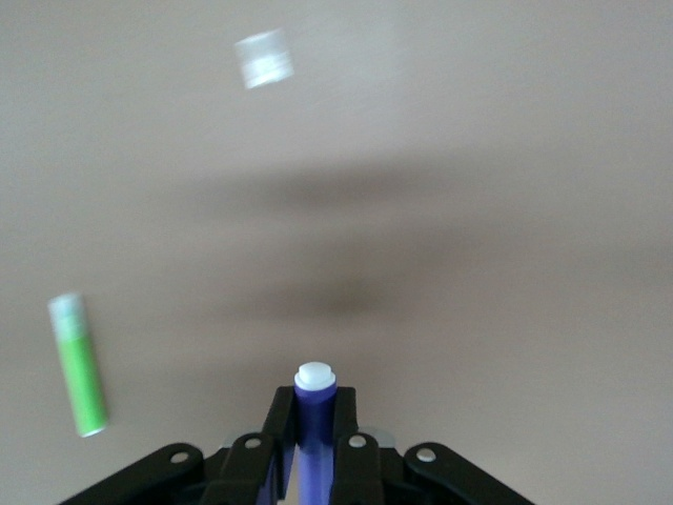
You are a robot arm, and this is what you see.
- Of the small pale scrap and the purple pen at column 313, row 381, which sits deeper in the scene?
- The small pale scrap, it's more distant.
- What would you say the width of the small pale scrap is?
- Roughly 33 mm.
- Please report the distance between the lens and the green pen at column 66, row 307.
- 326 mm.
